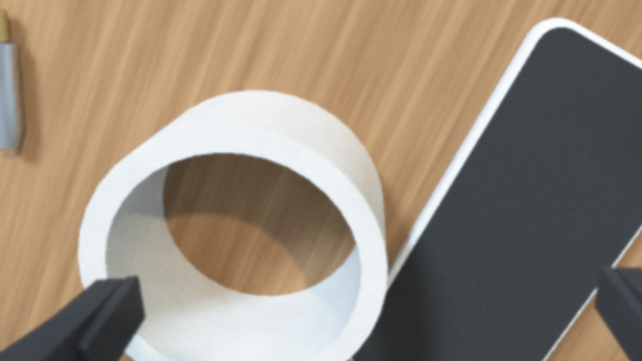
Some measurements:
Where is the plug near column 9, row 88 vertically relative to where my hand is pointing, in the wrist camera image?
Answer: Up by 1.3cm.
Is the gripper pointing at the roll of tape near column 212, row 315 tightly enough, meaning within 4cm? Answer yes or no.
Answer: No.
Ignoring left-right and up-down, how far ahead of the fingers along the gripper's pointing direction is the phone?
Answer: 10.5cm.
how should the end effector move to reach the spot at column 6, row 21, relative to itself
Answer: Left by 11.9cm, then up by 3.4cm, then forward by 11.0cm.
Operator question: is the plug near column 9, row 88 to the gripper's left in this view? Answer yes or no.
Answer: Yes.
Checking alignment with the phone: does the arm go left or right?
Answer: Right.
